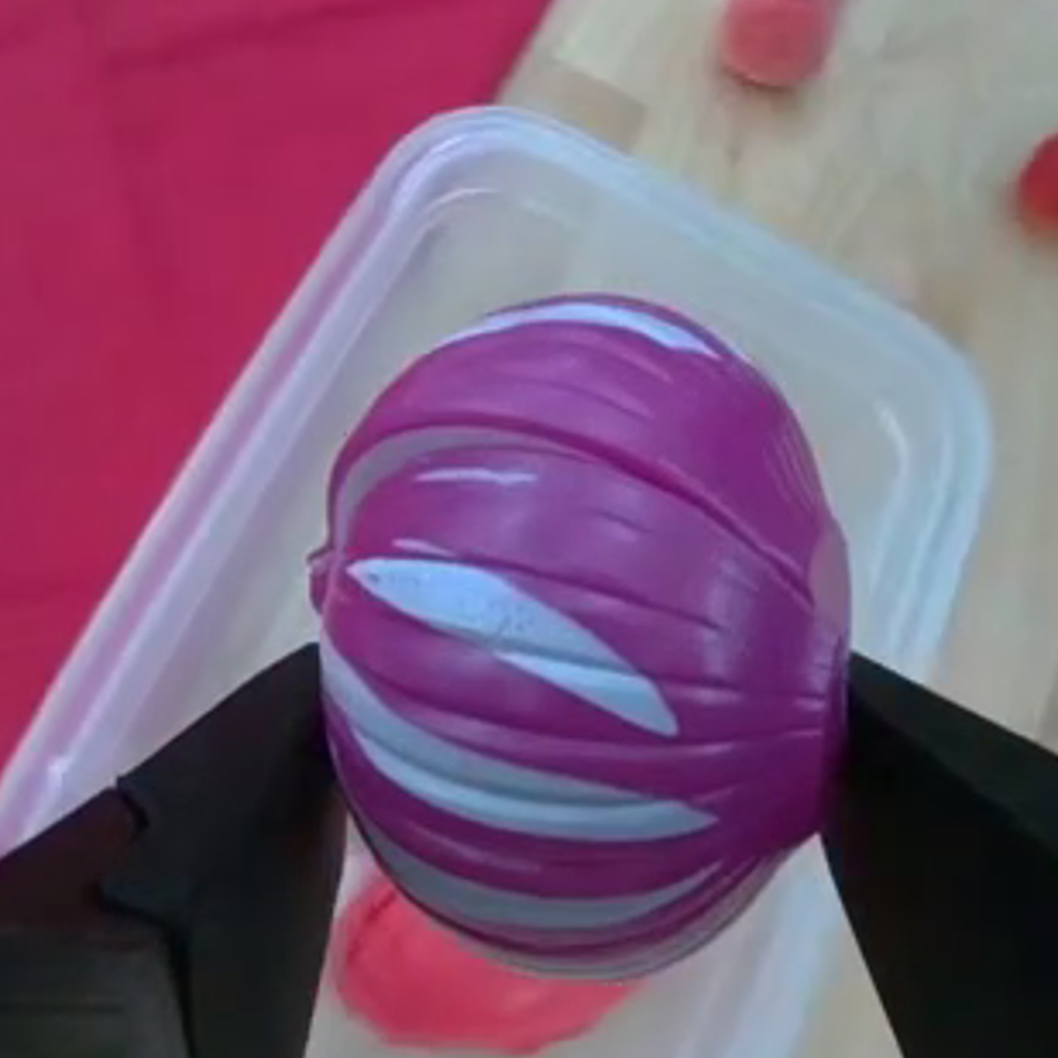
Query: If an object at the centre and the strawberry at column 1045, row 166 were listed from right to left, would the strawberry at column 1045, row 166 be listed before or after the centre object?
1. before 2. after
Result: 1.
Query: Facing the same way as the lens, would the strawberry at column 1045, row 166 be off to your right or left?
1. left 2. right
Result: 2.
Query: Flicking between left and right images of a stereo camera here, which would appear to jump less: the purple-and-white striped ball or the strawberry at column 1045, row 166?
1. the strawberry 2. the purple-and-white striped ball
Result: 1.
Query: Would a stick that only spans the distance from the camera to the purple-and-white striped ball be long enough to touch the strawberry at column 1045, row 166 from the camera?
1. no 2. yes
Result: 1.
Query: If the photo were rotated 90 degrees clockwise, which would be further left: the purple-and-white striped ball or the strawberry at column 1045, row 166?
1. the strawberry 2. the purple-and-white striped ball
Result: 2.
